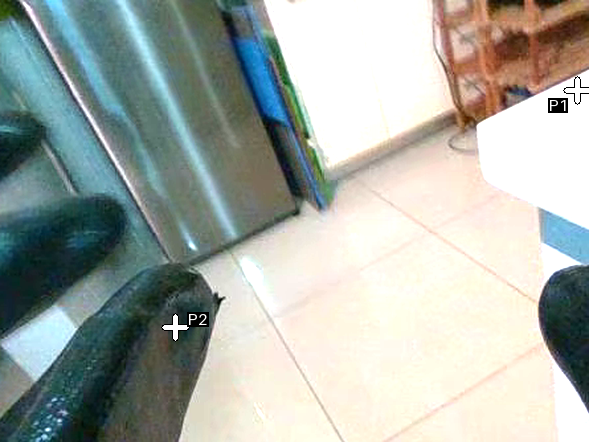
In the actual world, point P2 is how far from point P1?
about 27.8 centimetres
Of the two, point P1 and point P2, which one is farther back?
point P1
